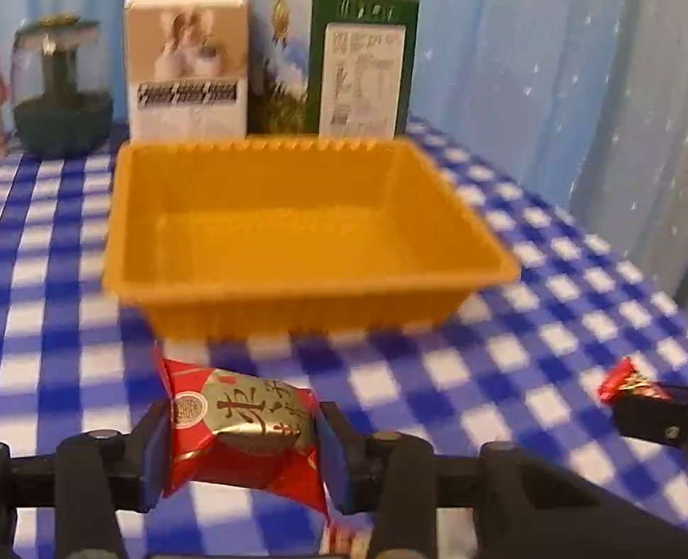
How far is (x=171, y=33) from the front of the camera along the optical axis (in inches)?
19.43

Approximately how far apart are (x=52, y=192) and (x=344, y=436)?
48.7cm

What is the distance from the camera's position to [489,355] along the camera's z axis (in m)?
0.376

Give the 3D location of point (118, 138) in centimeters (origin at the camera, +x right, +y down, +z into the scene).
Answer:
(-28.1, -18.2, 60.9)

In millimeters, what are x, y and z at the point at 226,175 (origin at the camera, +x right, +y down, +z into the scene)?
(-102, -92, 452)

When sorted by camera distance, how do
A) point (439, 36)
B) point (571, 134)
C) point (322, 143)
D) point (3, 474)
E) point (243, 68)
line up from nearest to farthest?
point (3, 474)
point (322, 143)
point (243, 68)
point (439, 36)
point (571, 134)

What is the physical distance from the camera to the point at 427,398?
1.098 ft

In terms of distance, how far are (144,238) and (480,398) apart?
0.271 metres

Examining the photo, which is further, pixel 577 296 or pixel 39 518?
pixel 577 296

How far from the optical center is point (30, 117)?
51.0 centimetres

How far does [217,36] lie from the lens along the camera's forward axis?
1.685 feet

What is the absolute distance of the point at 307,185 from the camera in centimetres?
48.0

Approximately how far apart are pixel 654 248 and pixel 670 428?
109.5cm

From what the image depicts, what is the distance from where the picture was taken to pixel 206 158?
1.442 feet

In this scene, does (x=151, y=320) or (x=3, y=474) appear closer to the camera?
(x=3, y=474)

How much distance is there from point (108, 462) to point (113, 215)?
0.279m

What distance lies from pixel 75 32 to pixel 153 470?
57.2cm

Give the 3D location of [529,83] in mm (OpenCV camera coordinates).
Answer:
(358, -358, 900)

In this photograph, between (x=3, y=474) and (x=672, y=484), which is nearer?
(x=3, y=474)

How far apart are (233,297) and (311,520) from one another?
0.130 meters

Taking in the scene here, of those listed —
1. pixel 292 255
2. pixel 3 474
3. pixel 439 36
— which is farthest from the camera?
pixel 439 36

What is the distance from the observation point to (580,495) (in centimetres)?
7.9

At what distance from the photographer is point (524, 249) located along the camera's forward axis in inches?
19.88
